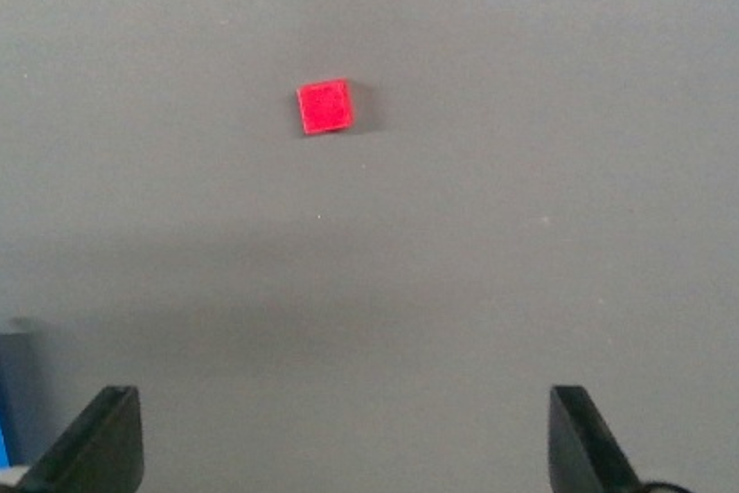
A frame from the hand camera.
Q: Edge to edge, how wide is the red cube, in centimetres? Reply in plain English.
A: 4.1 centimeters wide.
Q: What's the range from the camera to the red cube, in centimetres? Reply in plain English.
A: Its depth is about 56.2 centimeters.
